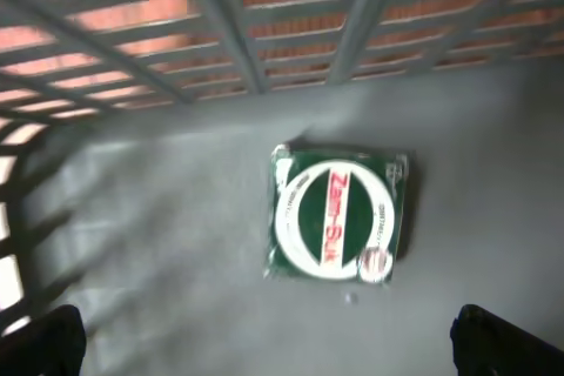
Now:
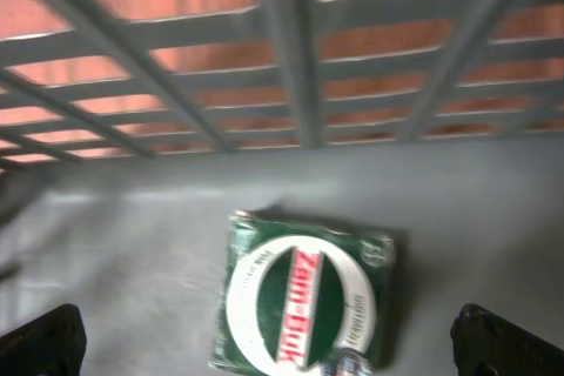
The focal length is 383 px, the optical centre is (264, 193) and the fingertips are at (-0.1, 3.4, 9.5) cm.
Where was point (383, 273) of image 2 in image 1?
[399, 185]
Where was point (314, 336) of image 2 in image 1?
[346, 240]
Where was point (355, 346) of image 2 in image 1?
[380, 244]
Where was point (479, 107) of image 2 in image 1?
[483, 43]
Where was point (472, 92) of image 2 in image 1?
[483, 33]
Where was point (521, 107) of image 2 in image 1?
[515, 42]
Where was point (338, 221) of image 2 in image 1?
[361, 146]
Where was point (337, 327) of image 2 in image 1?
[368, 232]
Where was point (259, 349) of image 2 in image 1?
[304, 255]
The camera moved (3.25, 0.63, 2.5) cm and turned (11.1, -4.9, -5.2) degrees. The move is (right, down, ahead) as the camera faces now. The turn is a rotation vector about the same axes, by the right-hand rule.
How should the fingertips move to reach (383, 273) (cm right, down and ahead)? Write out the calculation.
In image 1: (399, 185)
Lens distortion: small
With the camera's turn undone = (399, 185) rotated by (-11.1, 4.9, 5.2) degrees = (437, 275)
Disparity in x = 437 - 383 = 54 px
Pixels from centre = 437 - 264 = 173 px
Depth = (focal length · move right - pixels from centre · move ahead) / disparity = (383 · 3.25 - 173 · 2.5) / 54 = (1244.75 - 432.5) / 54 = 812.25 / 54 = 15.0 cm
Right of the camera = (x - centre x) · depth / focal length = (383 - 264) · 15.0 / 383 = 4.7 cm
Down from the camera = (y - centre y) · depth / focal length = (273 - 193) · 15.0 / 383 = 3.1 cm
From the fingertips = (right, down, depth) - fingertips = (4.7, 3.1, 15.0) - (-0.1, 3.4, 9.5) = (4.8, -0.3, 5.5) cm
Between the fingers? no
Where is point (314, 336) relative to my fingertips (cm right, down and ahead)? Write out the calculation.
In image 1: (346, 240)
Lens distortion: small
With the camera's turn undone = (346, 240) rotated by (-11.1, 4.9, 5.2) degrees = (377, 330)
Disparity in x = 377 - 314 = 63 px
Pixels from centre = 377 - 264 = 113 px
Depth = (focal length · move right - pixels from centre · move ahead) / disparity = (383 · 3.25 - 113 · 2.5) / 63 = (1244.75 - 282.5) / 63 = 962.25 / 63 = 15.3 cm
Right of the camera = (x - centre x) · depth / focal length = (314 - 264) · 15.3 / 383 = 2.0 cm
Down from the camera = (y - centre y) · depth / focal length = (336 - 193) · 15.3 / 383 = 5.7 cm
From the fingertips = (right, down, depth) - fingertips = (2.0, 5.7, 15.3) - (-0.1, 3.4, 9.5) = (2.1, 2.3, 5.8) cm
Between the fingers? no
